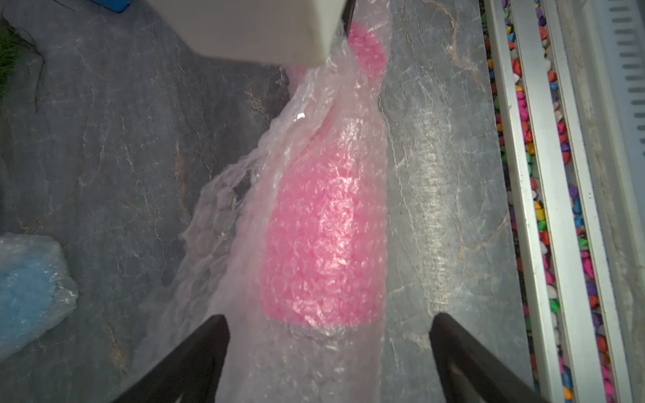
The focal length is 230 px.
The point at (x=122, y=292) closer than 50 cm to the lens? Yes.
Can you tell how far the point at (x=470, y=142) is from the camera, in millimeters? About 201 mm.
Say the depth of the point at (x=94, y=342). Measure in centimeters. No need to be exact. About 20 cm.
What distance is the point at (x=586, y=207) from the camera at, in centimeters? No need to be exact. About 19 cm.
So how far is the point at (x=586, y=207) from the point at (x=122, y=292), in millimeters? About 410 mm.
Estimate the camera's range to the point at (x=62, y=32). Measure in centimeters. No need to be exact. About 25 cm.
